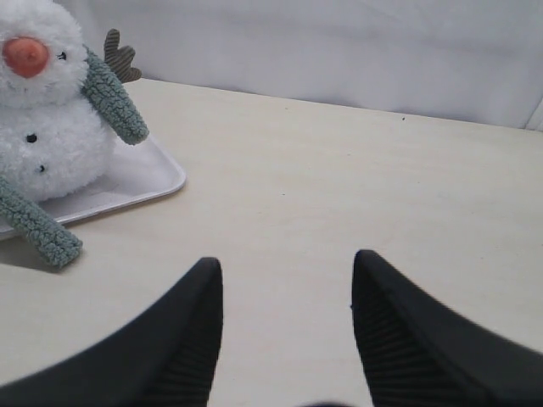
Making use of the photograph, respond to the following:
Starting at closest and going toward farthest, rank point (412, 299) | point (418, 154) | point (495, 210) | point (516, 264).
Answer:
point (412, 299) → point (516, 264) → point (495, 210) → point (418, 154)

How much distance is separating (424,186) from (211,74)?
38.8cm

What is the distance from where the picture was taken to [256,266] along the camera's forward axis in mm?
371

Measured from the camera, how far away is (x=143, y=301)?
0.33 metres

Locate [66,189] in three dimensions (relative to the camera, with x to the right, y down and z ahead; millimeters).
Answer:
(-192, 3, 396)

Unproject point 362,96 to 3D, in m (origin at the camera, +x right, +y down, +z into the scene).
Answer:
(0.151, -0.148, 0.687)

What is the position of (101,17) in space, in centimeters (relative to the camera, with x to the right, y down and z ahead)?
(-26.7, -26.6, 66.5)

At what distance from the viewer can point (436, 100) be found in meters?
0.68

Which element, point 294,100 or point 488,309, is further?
point 294,100

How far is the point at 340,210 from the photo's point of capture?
45.1 centimetres

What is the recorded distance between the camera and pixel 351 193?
18.94 inches

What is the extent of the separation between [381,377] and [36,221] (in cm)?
32.0

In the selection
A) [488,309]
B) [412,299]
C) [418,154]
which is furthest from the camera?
[418,154]

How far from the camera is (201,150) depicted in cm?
52.9

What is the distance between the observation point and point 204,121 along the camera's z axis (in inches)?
23.52

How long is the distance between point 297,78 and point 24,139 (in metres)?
0.44

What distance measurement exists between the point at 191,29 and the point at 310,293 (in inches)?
19.00

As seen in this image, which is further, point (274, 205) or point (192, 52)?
point (192, 52)

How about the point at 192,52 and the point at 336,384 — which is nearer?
the point at 336,384

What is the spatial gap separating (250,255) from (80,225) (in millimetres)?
162

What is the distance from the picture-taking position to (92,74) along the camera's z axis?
368 mm

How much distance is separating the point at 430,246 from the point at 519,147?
320 millimetres

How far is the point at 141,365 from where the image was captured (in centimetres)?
6.4
